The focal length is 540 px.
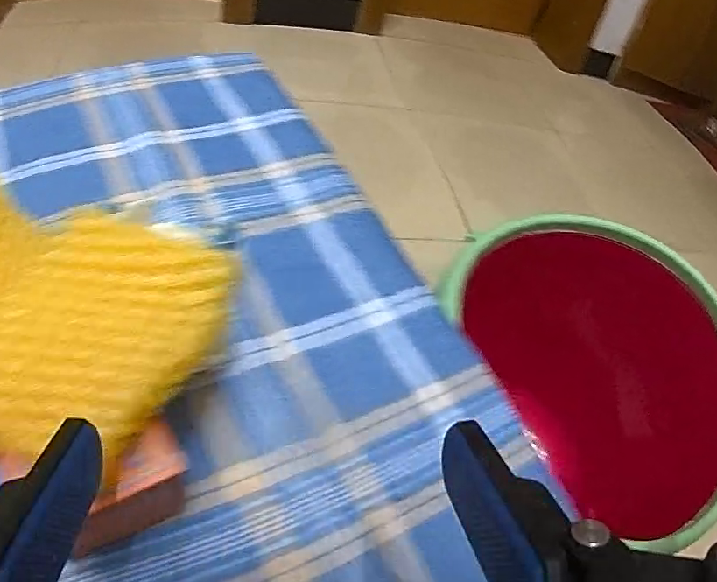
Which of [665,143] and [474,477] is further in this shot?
[665,143]

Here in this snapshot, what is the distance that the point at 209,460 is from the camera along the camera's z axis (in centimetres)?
18.4

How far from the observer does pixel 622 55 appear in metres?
1.98

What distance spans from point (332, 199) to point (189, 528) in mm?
183

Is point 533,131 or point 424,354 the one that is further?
point 533,131

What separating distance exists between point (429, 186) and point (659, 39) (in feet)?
5.25

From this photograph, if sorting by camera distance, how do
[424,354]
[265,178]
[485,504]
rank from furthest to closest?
[265,178] → [424,354] → [485,504]

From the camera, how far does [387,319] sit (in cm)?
24.4

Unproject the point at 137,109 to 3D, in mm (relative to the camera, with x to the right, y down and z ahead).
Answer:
(-136, -115, 304)

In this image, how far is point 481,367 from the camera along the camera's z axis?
240mm

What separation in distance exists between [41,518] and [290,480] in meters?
0.12

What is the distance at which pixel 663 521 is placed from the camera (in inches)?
12.02

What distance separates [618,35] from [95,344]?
240.0 centimetres

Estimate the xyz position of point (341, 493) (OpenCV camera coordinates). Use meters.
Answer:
(-0.005, 0.074, 0.189)

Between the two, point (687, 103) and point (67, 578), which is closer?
point (67, 578)

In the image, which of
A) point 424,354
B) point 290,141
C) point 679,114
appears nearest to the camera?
point 424,354

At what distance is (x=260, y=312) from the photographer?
9.09 inches

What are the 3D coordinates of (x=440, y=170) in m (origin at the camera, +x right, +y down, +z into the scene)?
(0.207, -0.295, 1.300)

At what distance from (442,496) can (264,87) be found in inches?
11.15

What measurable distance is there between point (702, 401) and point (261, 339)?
13.05 inches

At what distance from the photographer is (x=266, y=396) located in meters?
0.21

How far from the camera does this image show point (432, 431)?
214 millimetres

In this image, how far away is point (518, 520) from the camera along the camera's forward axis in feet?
0.27
